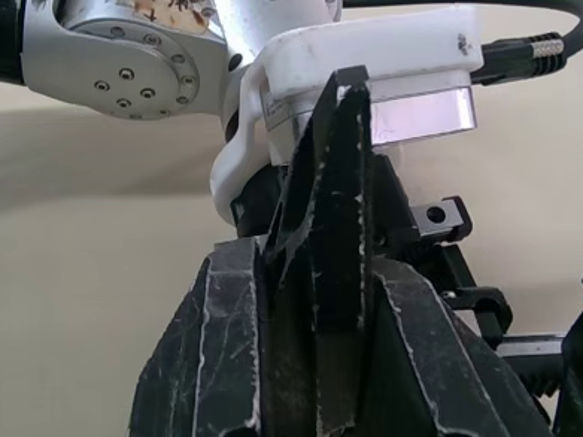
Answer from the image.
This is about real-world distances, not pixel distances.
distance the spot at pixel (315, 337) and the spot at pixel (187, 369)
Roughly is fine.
2 cm.
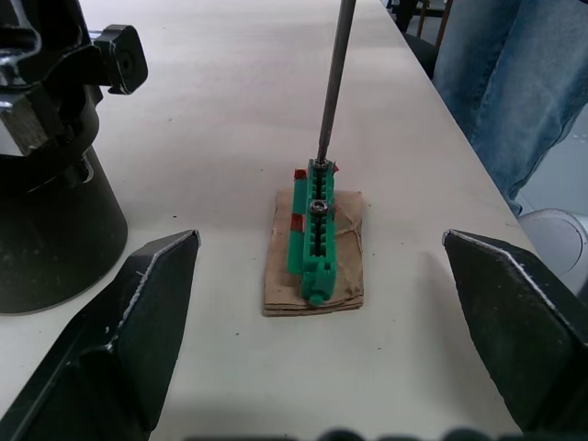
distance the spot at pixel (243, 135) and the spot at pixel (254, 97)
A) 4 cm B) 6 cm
A) 4 cm
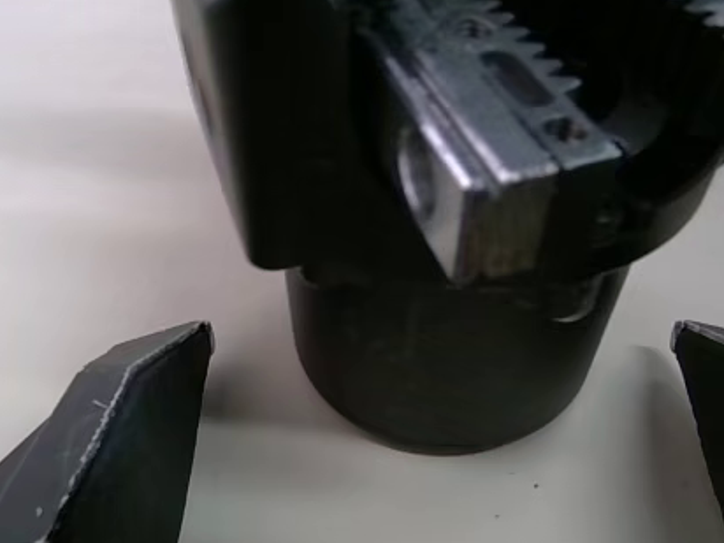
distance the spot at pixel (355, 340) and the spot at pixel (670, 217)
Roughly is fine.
4 cm.
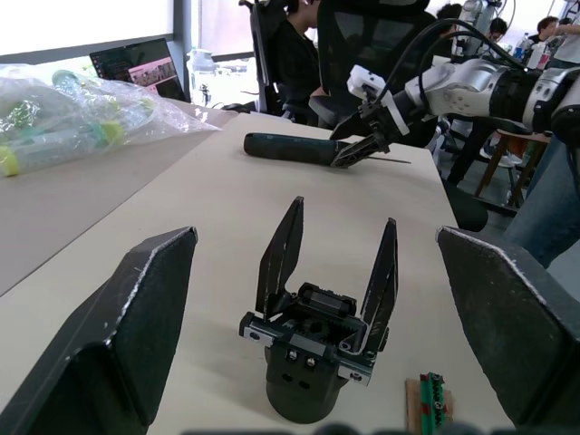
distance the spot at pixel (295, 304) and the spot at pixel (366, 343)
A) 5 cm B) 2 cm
A) 5 cm
